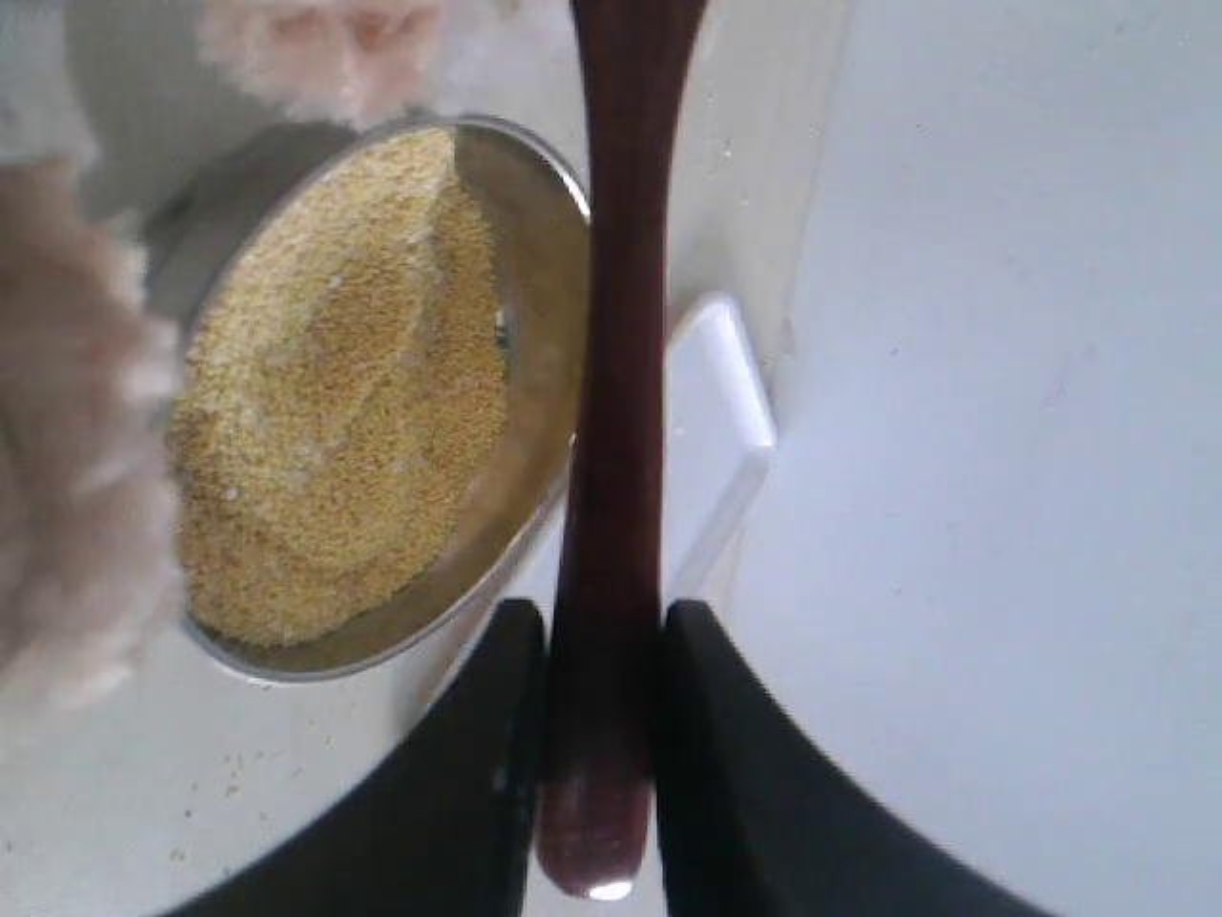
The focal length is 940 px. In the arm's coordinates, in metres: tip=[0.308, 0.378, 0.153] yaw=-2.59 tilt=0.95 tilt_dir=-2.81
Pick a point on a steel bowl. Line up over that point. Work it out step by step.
Steel bowl: pixel (527, 191)
Going straight down, the gripper lands: left of the image
Offset right in the image: about 0.109 m
Offset up in the image: about 0.015 m
Image right, in the arm's axes = (cos(yaw), sin(yaw)) = (cos(-2.59), sin(-2.59)) = (-0.852, -0.524)
Image up, in the arm's axes = (-sin(yaw), cos(yaw)) = (0.524, -0.852)
Move = offset right * image right + offset up * image up = 0.109 * (-0.852, -0.524) + 0.015 * (0.524, -0.852) = (-0.085, -0.070) m
New position = tip + move = (0.308, 0.378) + (-0.085, -0.070) = (0.223, 0.308) m
Distance to move = sqrt((-0.085)^2 + (-0.070)^2) = 0.110 m
Lined up before the move (within 0.02 m)? 0.110 >= 0.02, so no
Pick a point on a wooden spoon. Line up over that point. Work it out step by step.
Wooden spoon: pixel (634, 42)
Going straight down, the gripper lands: left of the image
Offset right in the image: about 0.019 m
Offset up in the image: about 0.071 m
Image right, in the arm's axes = (cos(yaw), sin(yaw)) = (cos(-2.59), sin(-2.59)) = (-0.852, -0.524)
Image up, in the arm's axes = (-sin(yaw), cos(yaw)) = (0.524, -0.852)
Move = offset right * image right + offset up * image up = 0.019 * (-0.852, -0.524) + 0.071 * (0.524, -0.852) = (0.021, -0.070) m
New position = tip + move = (0.308, 0.378) + (0.021, -0.070) = (0.329, 0.308) m
Distance to move = sqrt(0.021^2 + (-0.070)^2) = 0.073 m
Lined up before the move (within 0.02 m)? 0.073 >= 0.02, so no
